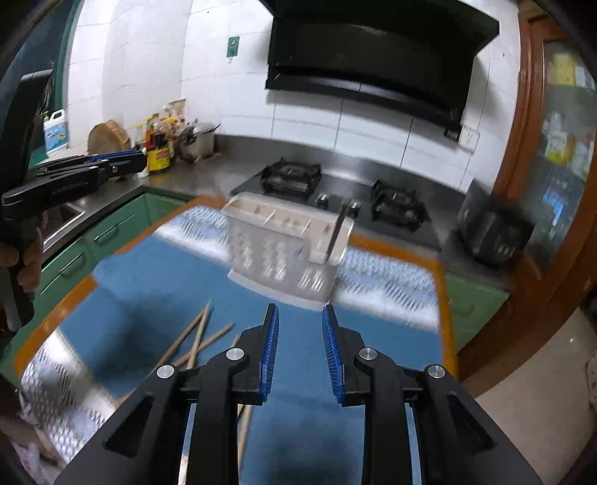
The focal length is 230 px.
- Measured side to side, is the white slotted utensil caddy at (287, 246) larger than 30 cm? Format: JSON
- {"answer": false}
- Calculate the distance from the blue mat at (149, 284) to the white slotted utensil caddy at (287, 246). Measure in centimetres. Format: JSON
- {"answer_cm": 28.2}
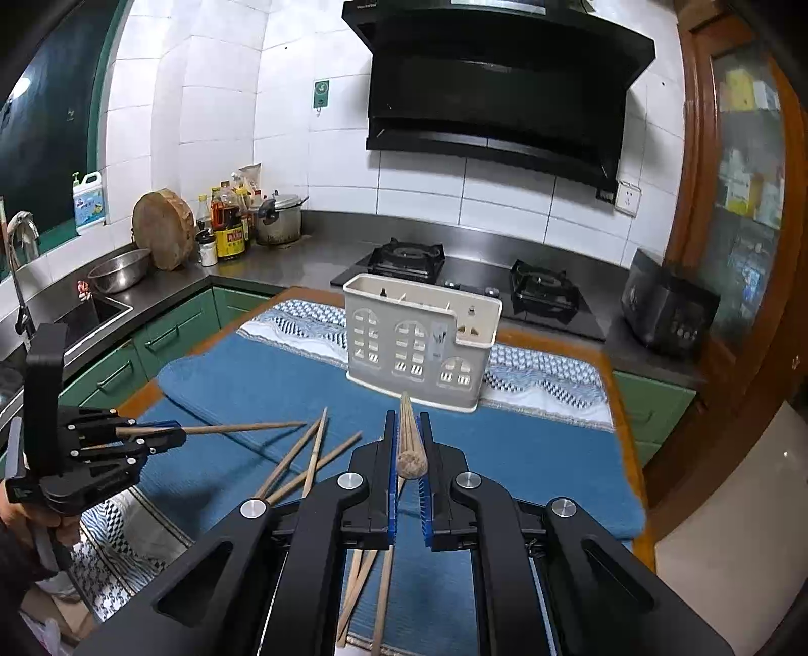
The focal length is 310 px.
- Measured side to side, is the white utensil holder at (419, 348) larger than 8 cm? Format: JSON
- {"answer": true}
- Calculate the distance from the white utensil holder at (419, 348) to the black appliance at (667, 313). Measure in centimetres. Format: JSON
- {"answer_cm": 70.1}
